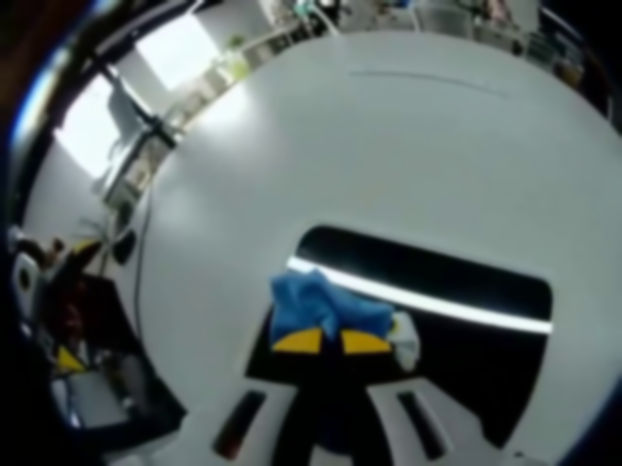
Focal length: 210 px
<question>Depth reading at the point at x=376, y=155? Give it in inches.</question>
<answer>7.5 in</answer>
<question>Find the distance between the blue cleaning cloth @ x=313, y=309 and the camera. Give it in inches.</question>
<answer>4.5 in</answer>
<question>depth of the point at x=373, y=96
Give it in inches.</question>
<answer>9.6 in</answer>
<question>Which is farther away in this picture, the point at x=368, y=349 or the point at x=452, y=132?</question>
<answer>the point at x=452, y=132</answer>
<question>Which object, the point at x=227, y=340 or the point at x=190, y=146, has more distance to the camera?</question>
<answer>the point at x=190, y=146</answer>
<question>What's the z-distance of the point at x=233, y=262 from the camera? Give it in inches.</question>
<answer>7.5 in</answer>
